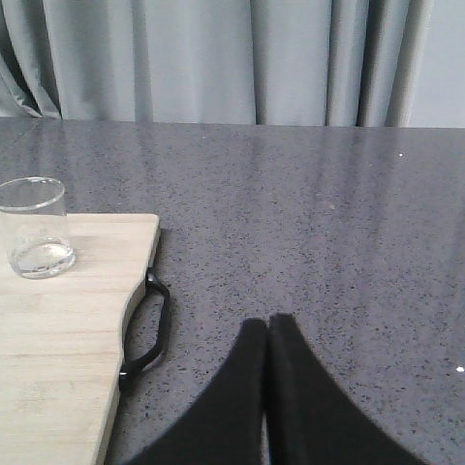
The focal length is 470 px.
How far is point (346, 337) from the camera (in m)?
0.341
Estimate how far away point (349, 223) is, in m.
0.486
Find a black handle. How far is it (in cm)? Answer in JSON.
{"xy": [130, 368], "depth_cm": 28.7}
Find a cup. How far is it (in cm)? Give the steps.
Location: (27, 205)
Edges: (21, 178), (36, 278)
Span in pixels = √((36 − 21)² + (278 − 178)²) = 101 px
True span ≈ 7.5 cm
Depth = focal length × true span / span in pixels = 470 × 7.5 / 101 = 34.9 cm
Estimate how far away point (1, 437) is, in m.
0.248
